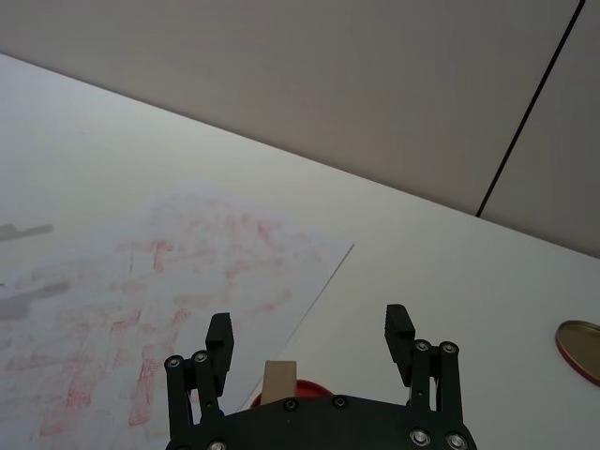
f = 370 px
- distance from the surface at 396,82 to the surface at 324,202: 15.7 cm
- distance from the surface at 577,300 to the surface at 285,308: 27.9 cm
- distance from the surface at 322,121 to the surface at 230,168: 13.5 cm
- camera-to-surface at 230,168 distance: 46.2 cm
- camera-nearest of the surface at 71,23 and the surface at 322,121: The surface at 322,121
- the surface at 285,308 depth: 29.9 cm
